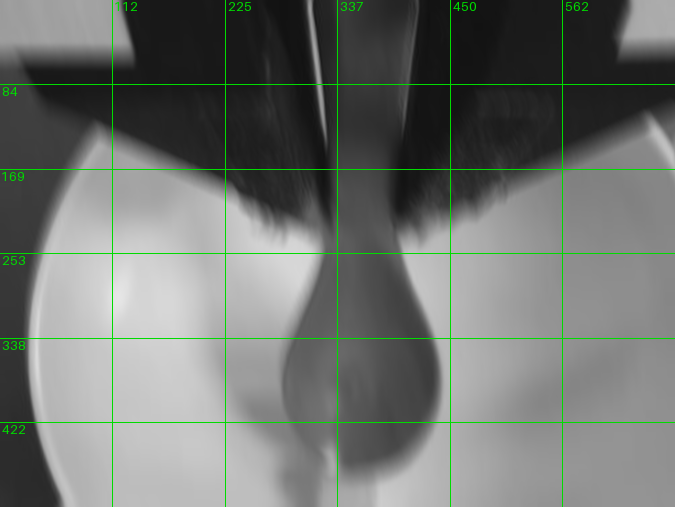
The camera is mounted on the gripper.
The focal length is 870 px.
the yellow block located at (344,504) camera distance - 212 mm
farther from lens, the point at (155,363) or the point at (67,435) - The point at (155,363)
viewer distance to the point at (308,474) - 231 mm
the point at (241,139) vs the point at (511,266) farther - The point at (511,266)
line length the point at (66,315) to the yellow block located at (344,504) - 80 mm
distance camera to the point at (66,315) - 191 mm
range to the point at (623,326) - 215 mm
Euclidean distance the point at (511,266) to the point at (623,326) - 35 mm
